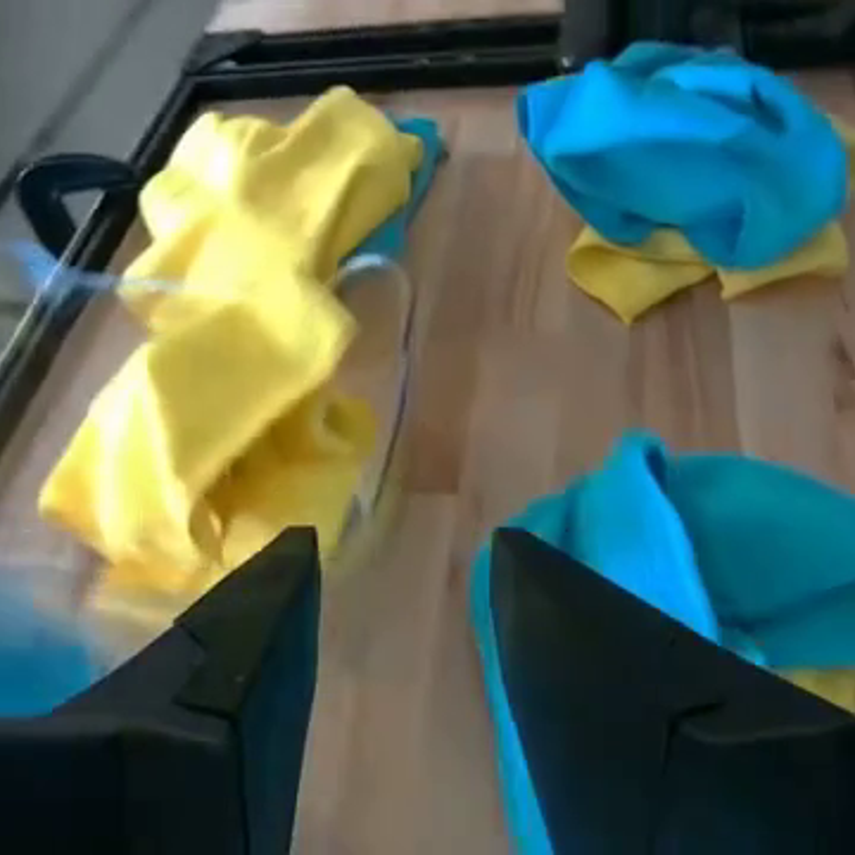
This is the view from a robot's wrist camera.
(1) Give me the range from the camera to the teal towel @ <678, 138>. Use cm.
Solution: 40.8
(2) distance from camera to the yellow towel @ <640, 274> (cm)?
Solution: 44.5
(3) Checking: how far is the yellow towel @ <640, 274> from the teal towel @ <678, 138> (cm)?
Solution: 7.5
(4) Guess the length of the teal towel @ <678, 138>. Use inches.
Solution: 6.9
